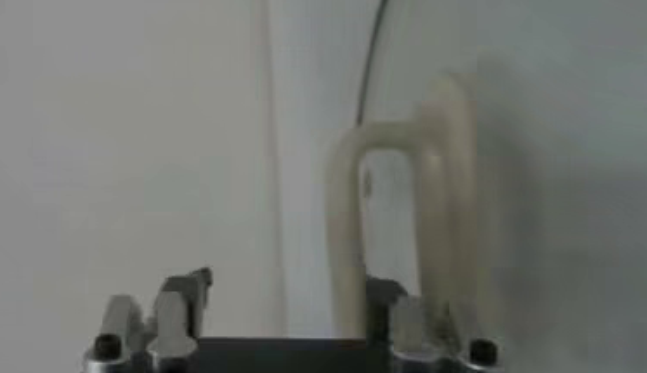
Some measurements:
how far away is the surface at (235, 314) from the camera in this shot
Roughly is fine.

55 cm

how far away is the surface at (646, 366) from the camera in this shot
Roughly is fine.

17 cm

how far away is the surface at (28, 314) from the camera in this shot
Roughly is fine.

50 cm

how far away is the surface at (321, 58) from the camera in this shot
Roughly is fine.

40 cm

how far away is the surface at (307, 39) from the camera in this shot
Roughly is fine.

42 cm

